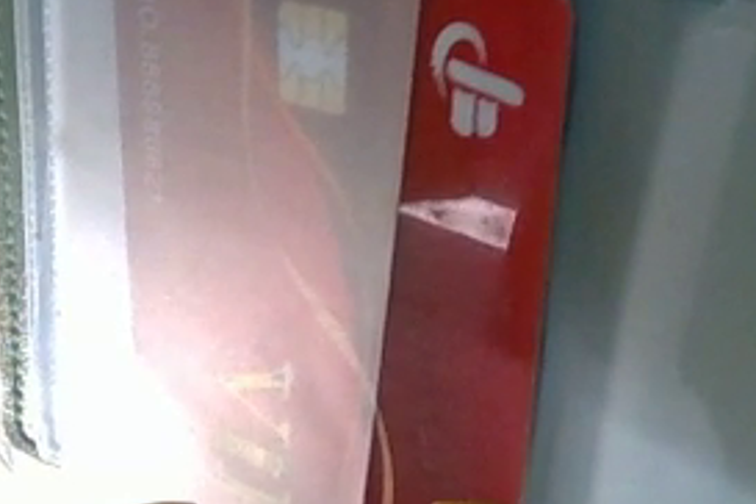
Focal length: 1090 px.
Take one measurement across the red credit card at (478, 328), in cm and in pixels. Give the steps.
Actual size ~ 1.7 cm
Endpoints: (386, 318), (541, 335)
Size in the image = sqrt((541 - 386)**2 + (335 - 318)**2) = 156 px
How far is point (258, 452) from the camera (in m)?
0.133
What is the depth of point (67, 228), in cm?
14.4
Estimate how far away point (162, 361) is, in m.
0.140
